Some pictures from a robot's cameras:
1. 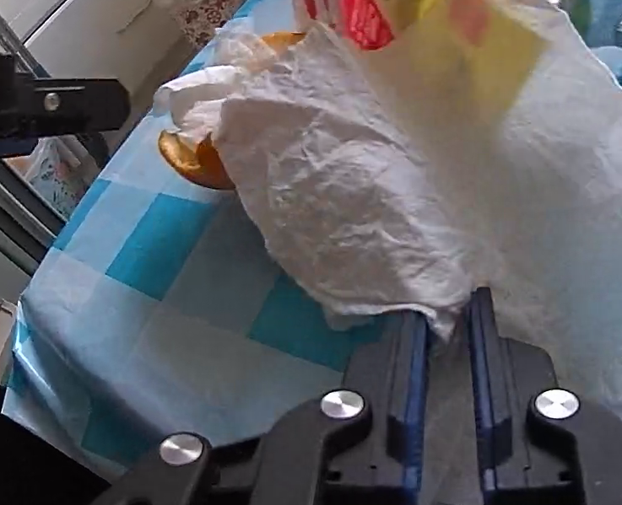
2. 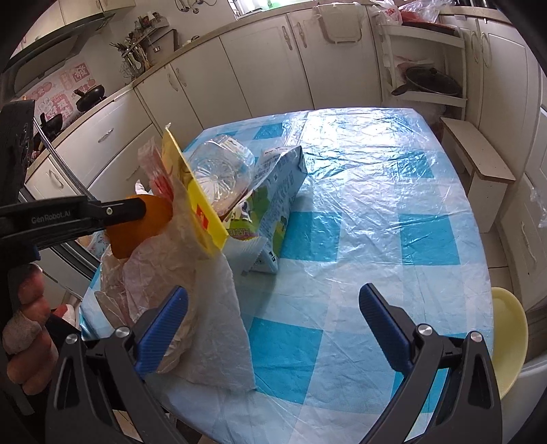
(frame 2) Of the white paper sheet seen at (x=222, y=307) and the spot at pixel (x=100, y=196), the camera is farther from the spot at pixel (x=100, y=196).
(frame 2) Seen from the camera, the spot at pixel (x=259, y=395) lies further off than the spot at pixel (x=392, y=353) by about 1.7 in.
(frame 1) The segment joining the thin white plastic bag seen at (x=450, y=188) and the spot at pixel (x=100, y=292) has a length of 7.8 in.
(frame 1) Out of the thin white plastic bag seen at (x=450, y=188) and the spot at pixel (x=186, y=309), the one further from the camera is the spot at pixel (x=186, y=309).
